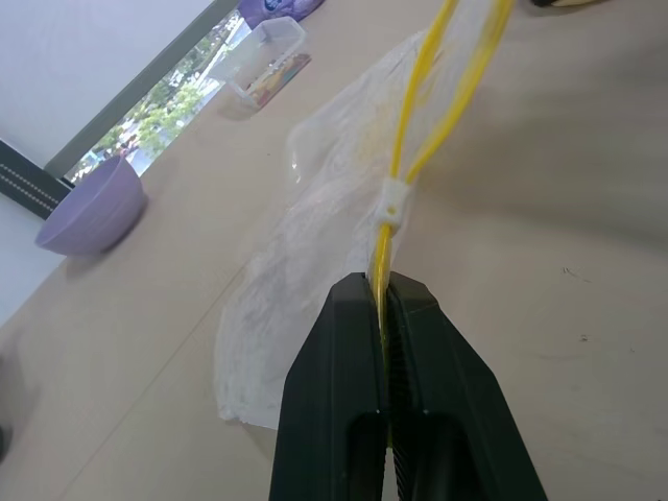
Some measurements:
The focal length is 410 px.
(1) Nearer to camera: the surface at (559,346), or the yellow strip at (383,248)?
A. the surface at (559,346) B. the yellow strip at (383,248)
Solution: B
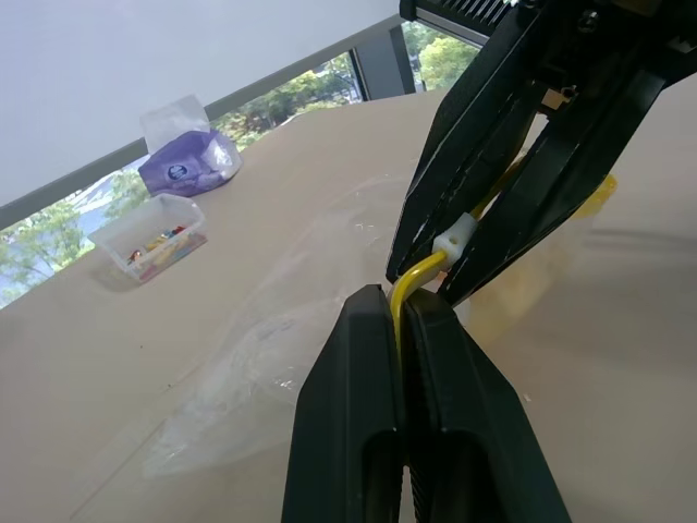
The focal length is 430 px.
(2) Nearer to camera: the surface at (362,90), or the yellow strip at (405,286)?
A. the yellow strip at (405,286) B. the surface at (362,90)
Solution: A
